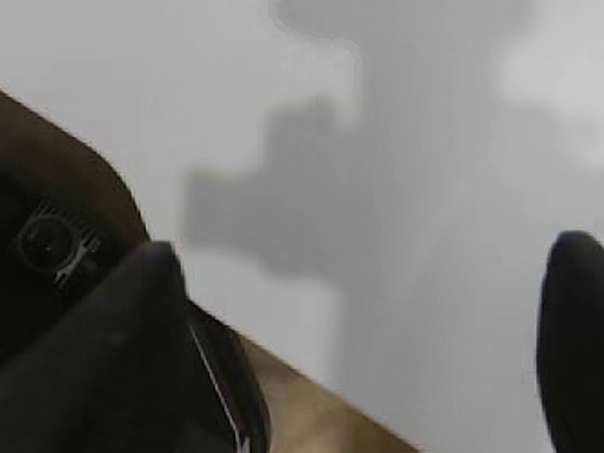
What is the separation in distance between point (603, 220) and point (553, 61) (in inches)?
2.22

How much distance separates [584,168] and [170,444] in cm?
21.5

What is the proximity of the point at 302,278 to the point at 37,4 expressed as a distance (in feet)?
0.423

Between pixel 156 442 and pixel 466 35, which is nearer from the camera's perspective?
pixel 156 442

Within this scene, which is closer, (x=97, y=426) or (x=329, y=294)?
(x=97, y=426)

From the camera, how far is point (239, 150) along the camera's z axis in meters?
0.299

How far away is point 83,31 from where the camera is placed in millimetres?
305

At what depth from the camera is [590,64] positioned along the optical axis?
0.297 meters

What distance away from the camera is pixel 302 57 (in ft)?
0.988

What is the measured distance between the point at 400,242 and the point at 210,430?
0.620m

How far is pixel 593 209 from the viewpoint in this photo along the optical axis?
29.3 centimetres

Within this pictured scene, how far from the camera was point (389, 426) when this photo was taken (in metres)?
0.291

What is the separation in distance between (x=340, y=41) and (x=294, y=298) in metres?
0.088

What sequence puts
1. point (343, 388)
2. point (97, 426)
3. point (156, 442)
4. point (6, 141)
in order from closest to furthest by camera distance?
point (97, 426), point (156, 442), point (343, 388), point (6, 141)

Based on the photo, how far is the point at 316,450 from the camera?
98.1 centimetres

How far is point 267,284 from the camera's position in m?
0.295

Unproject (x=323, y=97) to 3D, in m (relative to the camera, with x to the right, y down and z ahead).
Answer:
(0.007, -0.043, 0.300)

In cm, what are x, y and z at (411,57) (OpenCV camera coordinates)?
(3.7, -5.7, 30.0)

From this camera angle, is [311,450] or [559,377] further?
[311,450]

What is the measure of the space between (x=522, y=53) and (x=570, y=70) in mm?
17

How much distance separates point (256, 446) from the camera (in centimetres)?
90.6

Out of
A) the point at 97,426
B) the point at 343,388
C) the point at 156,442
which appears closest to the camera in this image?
the point at 97,426

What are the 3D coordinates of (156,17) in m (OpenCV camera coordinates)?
(-0.050, -0.071, 0.304)
